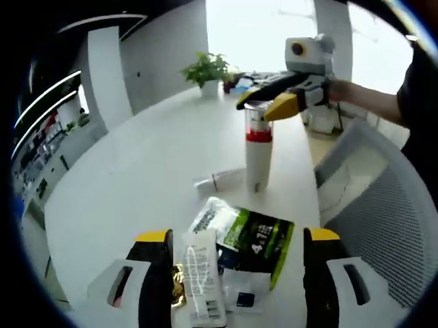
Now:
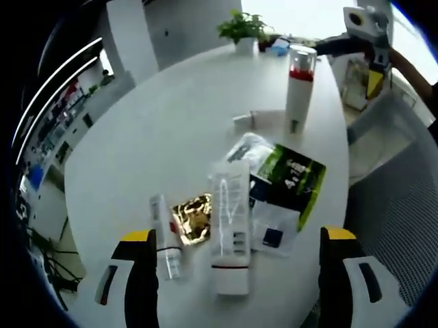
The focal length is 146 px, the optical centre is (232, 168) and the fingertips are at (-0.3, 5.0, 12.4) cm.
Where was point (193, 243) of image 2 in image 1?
[173, 307]
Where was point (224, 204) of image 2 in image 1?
[194, 277]
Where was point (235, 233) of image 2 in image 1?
[207, 301]
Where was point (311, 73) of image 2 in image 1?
[270, 130]
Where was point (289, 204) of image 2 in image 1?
[258, 268]
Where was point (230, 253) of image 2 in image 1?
[206, 318]
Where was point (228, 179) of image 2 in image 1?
[195, 251]
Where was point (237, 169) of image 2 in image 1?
[202, 240]
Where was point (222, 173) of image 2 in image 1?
[189, 245]
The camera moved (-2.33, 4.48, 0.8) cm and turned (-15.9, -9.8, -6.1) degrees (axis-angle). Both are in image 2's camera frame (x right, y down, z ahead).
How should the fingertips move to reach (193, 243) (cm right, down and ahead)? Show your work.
Same point in image 1: (173, 307)
Lens distortion: too large to triangulate
Depth ≈ 17.0 cm
Right of the camera ≈ -5.3 cm
Down from the camera ≈ 10.0 cm
Offset = (right, down, depth) - fingertips = (-5.3, 10.0, 17.0) - (-0.3, 5.0, 12.4) = (-5.0, 5.0, 4.6) cm
Is that point where the fingertips would close? no
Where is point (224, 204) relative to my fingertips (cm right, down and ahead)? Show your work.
Same point in image 1: (194, 277)
Lens distortion: too large to triangulate
Depth ≈ 17.4 cm
Right of the camera ≈ -1.0 cm
Down from the camera ≈ 4.5 cm
Offset = (right, down, depth) - fingertips = (-1.0, 4.5, 17.4) - (-0.3, 5.0, 12.4) = (-0.7, -0.5, 5.0) cm
Is that point where the fingertips would close? no
